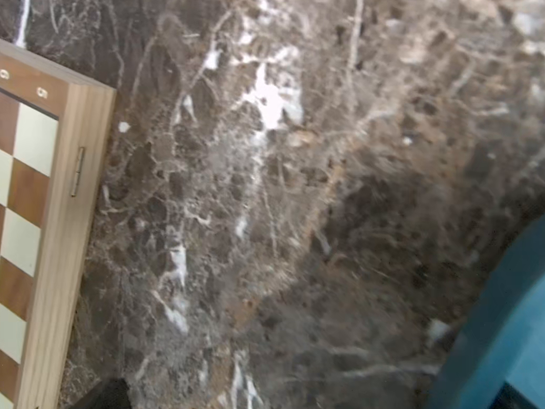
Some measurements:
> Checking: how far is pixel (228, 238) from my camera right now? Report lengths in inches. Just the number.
6.8
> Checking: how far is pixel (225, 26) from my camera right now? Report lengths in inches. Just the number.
6.2
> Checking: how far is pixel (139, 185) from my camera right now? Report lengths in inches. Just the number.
7.5
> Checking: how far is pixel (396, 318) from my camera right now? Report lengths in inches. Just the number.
5.8
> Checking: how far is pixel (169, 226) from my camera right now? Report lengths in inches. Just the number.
7.4
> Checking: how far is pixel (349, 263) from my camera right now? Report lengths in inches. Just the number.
6.0
